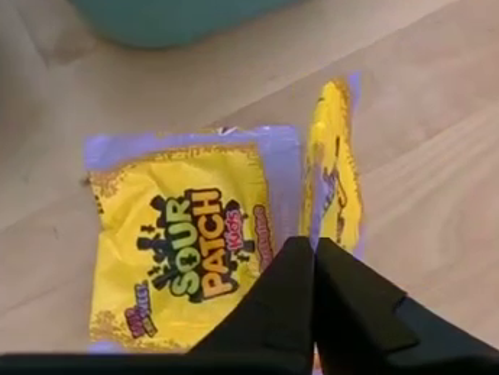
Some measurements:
<question>how far sideways is the yellow candy packet at pixel column 197, row 193 from the tool tip
Roughly is fine. Tell me briefly.</question>
<answer>Should be 3 cm left.</answer>
